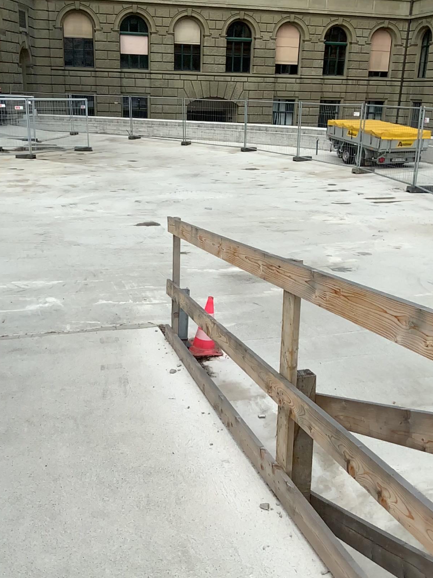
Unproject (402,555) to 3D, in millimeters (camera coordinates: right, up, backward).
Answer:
(618, -885, -1927)

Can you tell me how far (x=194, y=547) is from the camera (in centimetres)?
225

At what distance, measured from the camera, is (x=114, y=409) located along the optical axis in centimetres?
350

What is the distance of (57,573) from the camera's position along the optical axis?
210 cm

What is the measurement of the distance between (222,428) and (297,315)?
1171mm

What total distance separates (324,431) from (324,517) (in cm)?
45

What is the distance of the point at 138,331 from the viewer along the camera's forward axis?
4984 mm

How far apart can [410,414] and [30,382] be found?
9.23 ft

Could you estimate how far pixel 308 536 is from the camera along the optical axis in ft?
7.22

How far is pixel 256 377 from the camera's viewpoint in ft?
8.56

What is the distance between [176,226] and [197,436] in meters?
1.50

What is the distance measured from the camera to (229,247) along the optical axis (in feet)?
9.92

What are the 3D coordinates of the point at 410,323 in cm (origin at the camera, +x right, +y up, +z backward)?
(52, -9, -155)

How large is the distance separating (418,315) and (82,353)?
11.1 feet

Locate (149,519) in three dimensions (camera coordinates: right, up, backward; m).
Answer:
(-0.28, -0.97, -2.42)

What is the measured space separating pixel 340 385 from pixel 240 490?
2.03m

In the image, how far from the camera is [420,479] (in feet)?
11.5

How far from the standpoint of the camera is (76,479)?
2.73 metres
